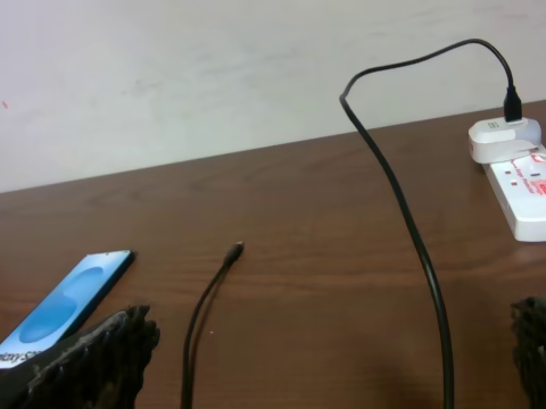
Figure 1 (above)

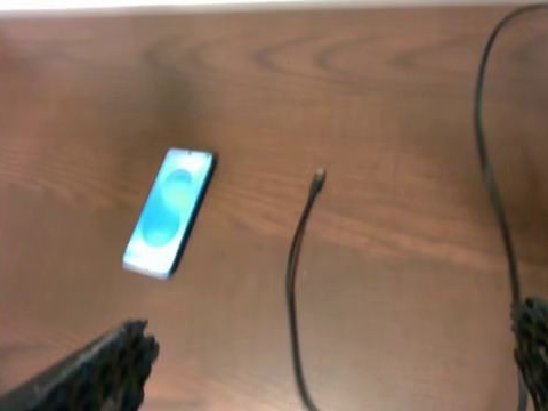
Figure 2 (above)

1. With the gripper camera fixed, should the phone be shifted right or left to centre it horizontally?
right
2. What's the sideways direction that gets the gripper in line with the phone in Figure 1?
left
